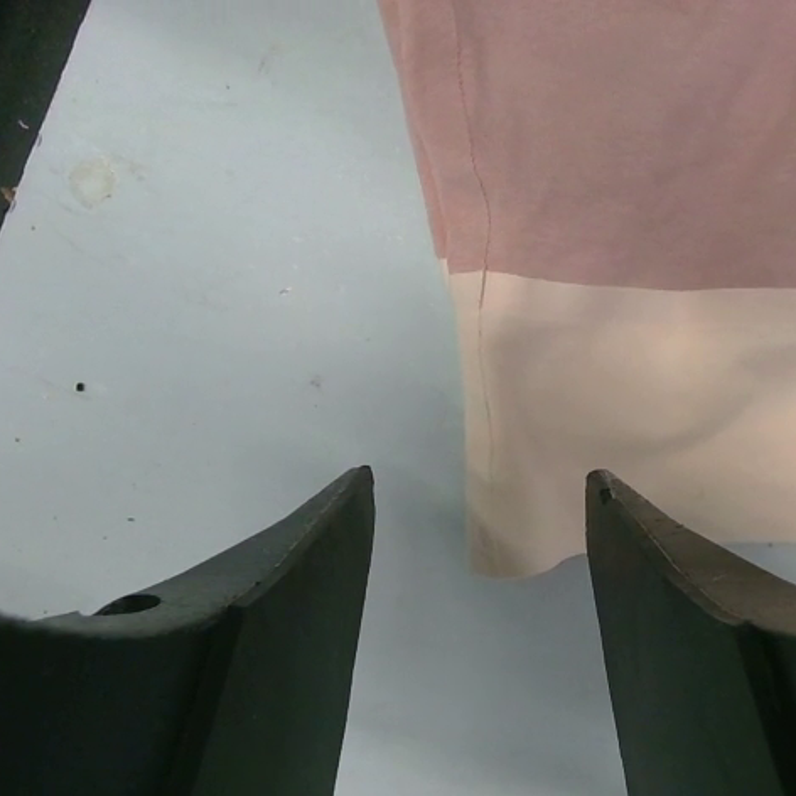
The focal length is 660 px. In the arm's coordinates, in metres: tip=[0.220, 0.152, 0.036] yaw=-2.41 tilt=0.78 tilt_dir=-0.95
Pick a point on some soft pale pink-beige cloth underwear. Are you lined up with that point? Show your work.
Soft pale pink-beige cloth underwear: at (719, 218)
Spot straight below the gripper: (466, 459)
Error right in the image ≈ 0.067 m
Error up in the image ≈ 0.064 m
Image right, in the arm's axes = (cos(yaw), sin(yaw)) = (cos(-2.41), sin(-2.41)) = (-0.744, -0.668)
Image up, in the arm's axes = (-sin(yaw), cos(yaw)) = (0.668, -0.744)
Move = error right × image right + error up × image up = 0.067 × (-0.744, -0.668) + 0.064 × (0.668, -0.744) = (-0.007, -0.092) m
Target = tip + move = (0.220, 0.152) + (-0.007, -0.092) = (0.213, 0.060) m
Length of the move = √((-0.007)² + (-0.092)²) = 0.092 m
Lined up (within 0.02 m)? 0.092 ≥ 0.02, so no
